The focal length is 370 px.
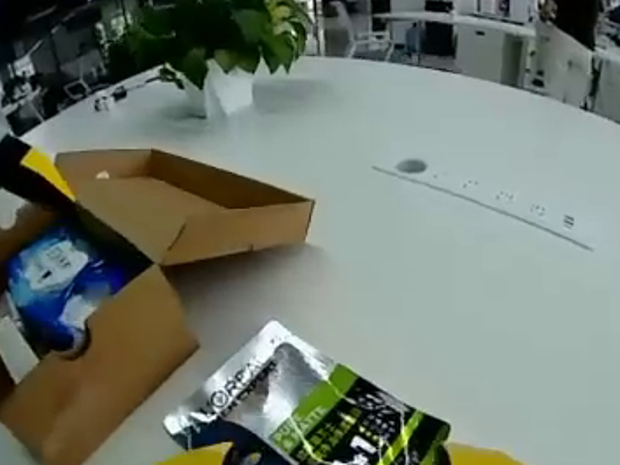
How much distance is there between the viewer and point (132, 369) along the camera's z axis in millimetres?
225

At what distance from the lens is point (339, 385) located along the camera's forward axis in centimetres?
23.6

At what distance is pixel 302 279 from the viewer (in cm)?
32.6

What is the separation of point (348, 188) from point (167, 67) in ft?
1.613

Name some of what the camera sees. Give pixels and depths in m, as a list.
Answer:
- power strip [483, 197]: 0.402 m
- open cardboard shoe box [108, 346]: 0.205 m
- potted plant [211, 32]: 0.590 m
- box lid [194, 202]: 0.403 m

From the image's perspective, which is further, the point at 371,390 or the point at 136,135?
the point at 136,135

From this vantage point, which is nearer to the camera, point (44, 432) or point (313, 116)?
point (44, 432)

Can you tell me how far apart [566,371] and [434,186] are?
0.268 meters

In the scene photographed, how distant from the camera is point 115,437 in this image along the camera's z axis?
217mm

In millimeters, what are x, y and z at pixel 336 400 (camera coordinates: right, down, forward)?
(17, 112, 227)

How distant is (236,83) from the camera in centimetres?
71.6

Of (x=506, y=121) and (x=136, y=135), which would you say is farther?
(x=136, y=135)

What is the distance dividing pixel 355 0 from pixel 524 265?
19.716 ft

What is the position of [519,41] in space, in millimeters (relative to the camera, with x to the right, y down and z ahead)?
(1728, -1736, 2519)

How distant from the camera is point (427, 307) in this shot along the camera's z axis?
284 millimetres

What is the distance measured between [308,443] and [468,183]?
14.05 inches

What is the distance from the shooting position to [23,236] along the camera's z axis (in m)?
0.361

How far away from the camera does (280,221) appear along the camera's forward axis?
1.004ft
